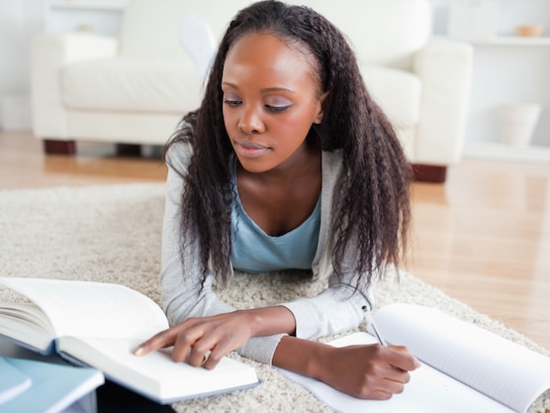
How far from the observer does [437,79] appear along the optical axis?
259cm

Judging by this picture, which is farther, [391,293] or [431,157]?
[431,157]

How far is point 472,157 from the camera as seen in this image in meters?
3.57

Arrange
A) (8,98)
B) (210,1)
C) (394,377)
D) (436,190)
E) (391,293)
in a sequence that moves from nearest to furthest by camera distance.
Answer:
(394,377)
(391,293)
(436,190)
(210,1)
(8,98)

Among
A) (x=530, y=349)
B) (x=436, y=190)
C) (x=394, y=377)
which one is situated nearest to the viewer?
(x=394, y=377)

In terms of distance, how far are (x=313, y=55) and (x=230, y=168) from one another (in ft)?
0.88

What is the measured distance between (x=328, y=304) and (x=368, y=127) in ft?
1.04

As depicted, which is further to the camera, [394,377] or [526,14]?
[526,14]

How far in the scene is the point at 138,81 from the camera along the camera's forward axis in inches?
109

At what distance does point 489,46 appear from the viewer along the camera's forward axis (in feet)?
12.0

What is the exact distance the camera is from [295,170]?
3.77 ft

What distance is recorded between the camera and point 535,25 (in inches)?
138

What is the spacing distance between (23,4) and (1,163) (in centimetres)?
192

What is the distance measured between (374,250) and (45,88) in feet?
7.69

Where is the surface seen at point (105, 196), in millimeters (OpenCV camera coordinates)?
(-609, -36, 2144)

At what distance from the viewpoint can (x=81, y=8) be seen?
13.0 ft

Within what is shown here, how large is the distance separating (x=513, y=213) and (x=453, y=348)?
4.51 ft

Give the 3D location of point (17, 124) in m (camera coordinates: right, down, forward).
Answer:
(-1.74, -0.55, 4.02)

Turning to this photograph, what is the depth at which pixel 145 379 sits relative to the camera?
2.17 ft

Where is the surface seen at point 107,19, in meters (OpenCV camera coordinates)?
(-1.13, -1.26, 4.03)

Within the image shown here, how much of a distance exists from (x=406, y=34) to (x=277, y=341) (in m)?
2.44

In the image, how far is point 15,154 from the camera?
9.86 feet

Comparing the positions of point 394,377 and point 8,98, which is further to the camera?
point 8,98
